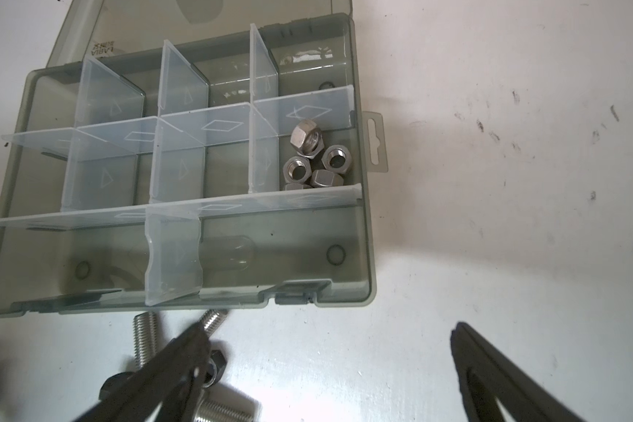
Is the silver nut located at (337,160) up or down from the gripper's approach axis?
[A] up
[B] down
[A]
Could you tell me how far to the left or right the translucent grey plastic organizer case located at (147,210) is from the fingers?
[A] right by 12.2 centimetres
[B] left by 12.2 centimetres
[B]
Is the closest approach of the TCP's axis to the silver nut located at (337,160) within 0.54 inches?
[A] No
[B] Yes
[A]
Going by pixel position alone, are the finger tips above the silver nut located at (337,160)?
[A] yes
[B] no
[B]
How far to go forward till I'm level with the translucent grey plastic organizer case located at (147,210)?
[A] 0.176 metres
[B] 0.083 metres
[B]
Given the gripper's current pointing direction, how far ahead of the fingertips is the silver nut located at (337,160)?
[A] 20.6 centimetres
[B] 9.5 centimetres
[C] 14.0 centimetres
[C]
